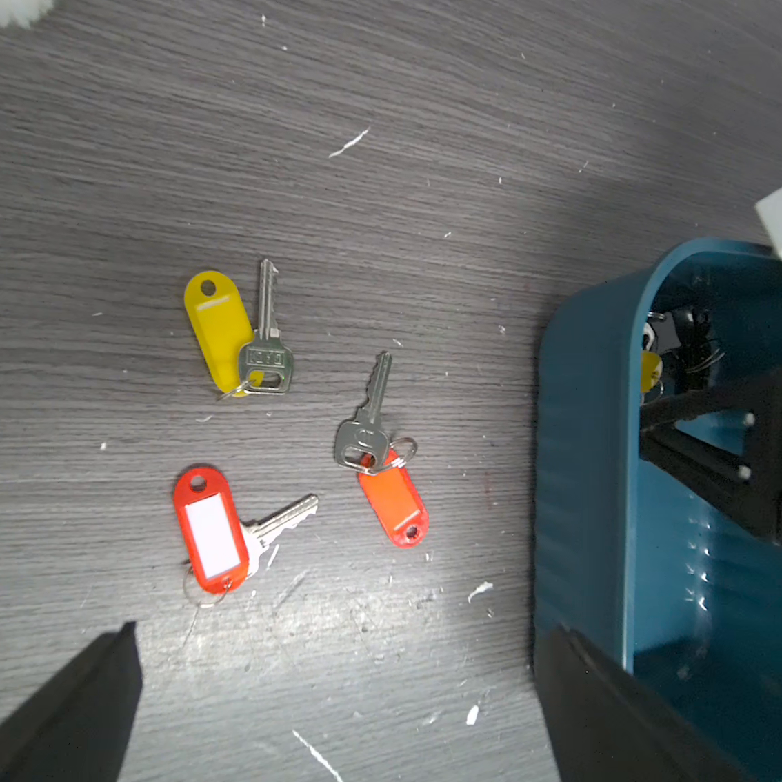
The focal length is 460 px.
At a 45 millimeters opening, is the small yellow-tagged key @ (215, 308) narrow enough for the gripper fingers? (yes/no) Yes
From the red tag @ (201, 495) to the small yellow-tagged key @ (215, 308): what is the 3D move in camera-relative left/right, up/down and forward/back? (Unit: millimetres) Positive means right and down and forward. [6, -70, 0]
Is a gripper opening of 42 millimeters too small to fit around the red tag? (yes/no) No
